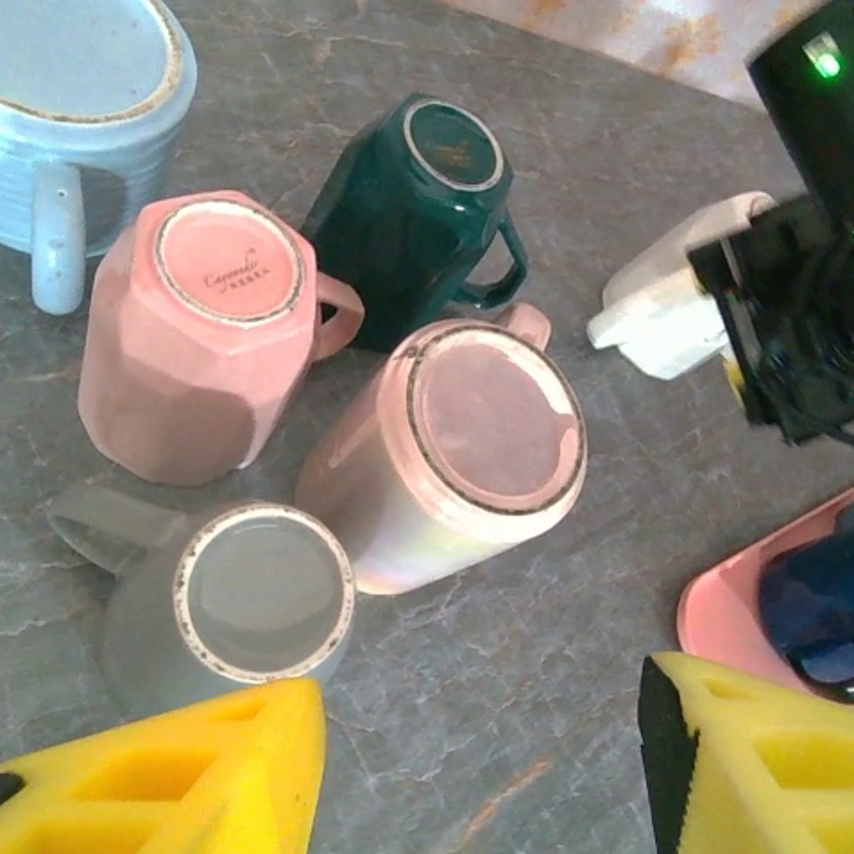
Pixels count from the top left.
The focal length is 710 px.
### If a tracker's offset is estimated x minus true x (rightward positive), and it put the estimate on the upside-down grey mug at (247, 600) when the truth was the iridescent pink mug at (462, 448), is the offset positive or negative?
negative

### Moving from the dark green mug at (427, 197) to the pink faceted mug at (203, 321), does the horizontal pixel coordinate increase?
no

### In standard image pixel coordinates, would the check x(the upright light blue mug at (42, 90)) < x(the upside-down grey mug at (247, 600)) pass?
yes

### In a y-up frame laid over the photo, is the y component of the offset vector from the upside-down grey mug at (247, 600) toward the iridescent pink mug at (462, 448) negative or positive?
positive

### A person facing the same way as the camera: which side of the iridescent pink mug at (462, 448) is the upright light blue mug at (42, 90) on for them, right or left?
left

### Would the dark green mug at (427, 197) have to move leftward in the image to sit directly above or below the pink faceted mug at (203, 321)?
yes

